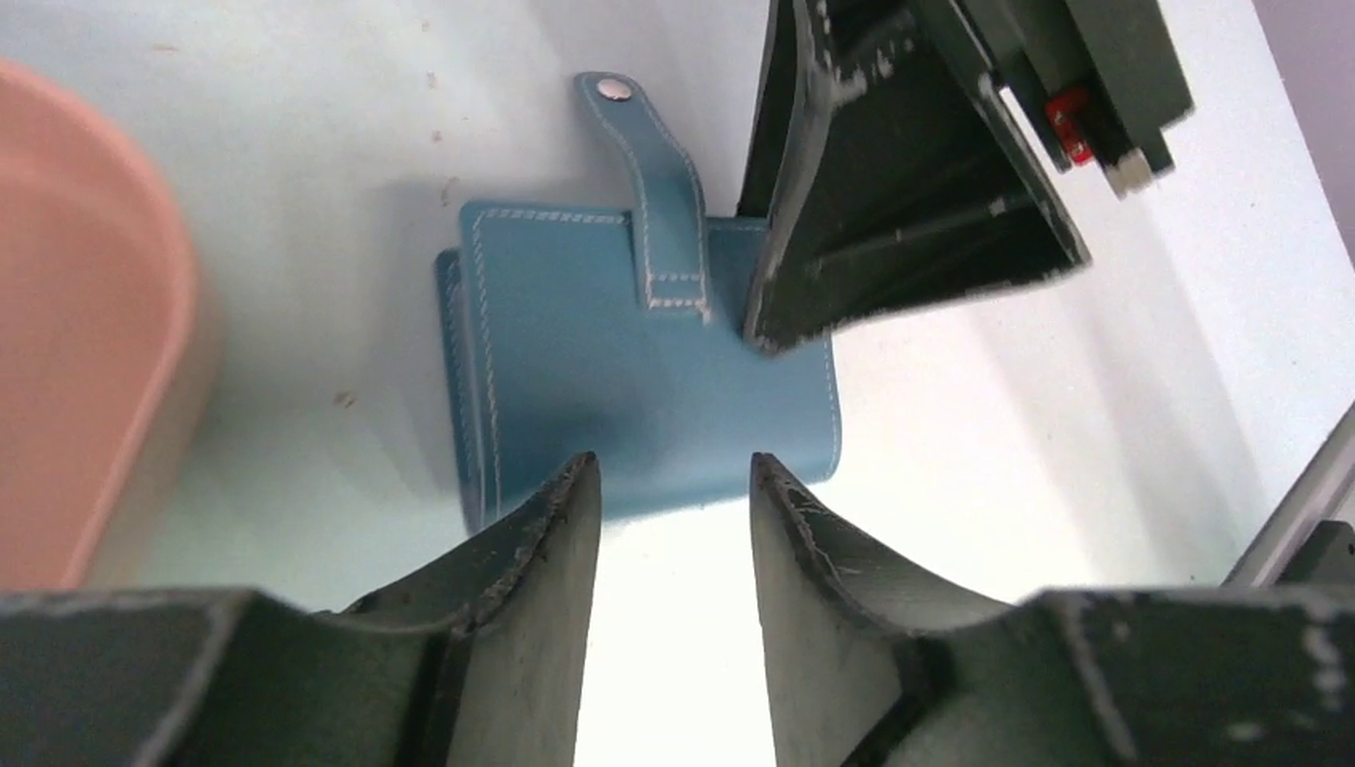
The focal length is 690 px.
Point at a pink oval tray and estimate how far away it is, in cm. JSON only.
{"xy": [111, 344], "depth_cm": 14.1}
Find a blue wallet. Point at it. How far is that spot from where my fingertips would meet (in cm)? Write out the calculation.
Where the fingertips would meet: pixel (674, 468), depth ≈ 14.9 cm
Blue wallet: pixel (604, 363), depth ≈ 16.8 cm
Forward = object depth − fingertip depth = 16.8 − 14.9 = 1.9 cm
Right of the fingertips ≈ -1.7 cm
Down from the fingertips ≈ -2.3 cm
Total distance = √(forward² + right² + down²) = √(1.9² + (-1.7)² + (-2.3)²) = 3.4 cm
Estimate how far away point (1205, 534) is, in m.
0.31
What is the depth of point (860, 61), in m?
0.12
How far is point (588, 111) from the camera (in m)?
0.19
